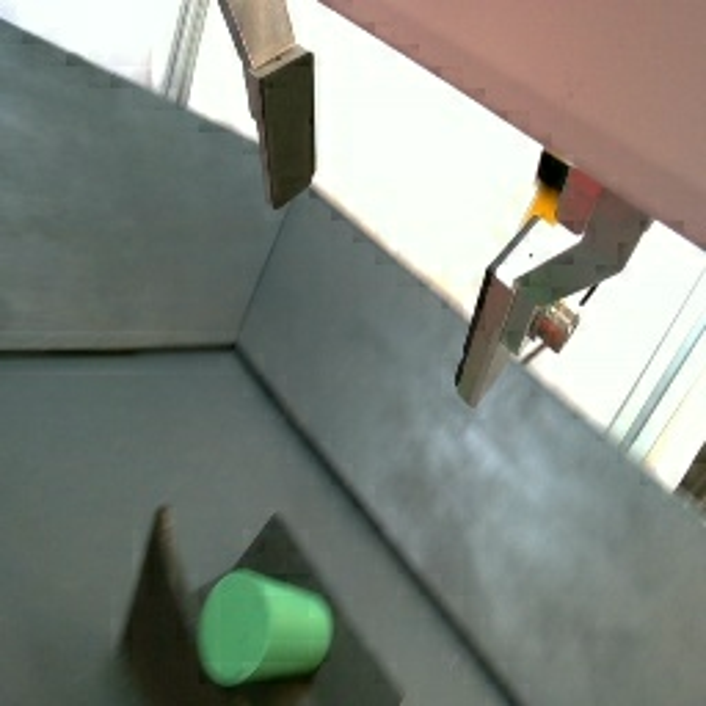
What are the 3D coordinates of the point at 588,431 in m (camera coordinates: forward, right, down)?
(0.415, 0.237, 0.055)

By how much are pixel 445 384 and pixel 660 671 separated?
24.4cm

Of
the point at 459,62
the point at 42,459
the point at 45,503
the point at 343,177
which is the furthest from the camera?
the point at 343,177

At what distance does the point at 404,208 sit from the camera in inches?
24.27

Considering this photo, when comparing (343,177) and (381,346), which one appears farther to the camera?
(343,177)

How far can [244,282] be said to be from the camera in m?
0.524

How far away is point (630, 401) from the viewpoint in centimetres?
45.0

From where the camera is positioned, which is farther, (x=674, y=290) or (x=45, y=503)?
(x=674, y=290)

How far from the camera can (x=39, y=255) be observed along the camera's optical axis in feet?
1.156

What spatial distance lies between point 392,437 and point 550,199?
0.877 feet

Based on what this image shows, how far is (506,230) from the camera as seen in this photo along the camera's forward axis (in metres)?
0.550

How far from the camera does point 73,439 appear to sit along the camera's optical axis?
0.312 metres

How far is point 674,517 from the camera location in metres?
0.374

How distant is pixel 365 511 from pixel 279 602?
22.6 centimetres

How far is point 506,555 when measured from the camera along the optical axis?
376 millimetres

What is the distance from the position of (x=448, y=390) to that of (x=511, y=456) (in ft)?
0.258

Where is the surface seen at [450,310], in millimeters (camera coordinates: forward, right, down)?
(491, 121, -39)

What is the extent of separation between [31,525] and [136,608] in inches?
3.50

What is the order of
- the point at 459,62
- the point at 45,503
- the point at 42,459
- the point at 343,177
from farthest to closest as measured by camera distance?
the point at 343,177, the point at 42,459, the point at 45,503, the point at 459,62

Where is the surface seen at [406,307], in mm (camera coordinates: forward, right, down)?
(500, 72, -42)

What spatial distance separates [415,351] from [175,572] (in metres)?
0.322

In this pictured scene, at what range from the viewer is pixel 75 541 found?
0.260 m

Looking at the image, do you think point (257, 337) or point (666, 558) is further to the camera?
point (257, 337)
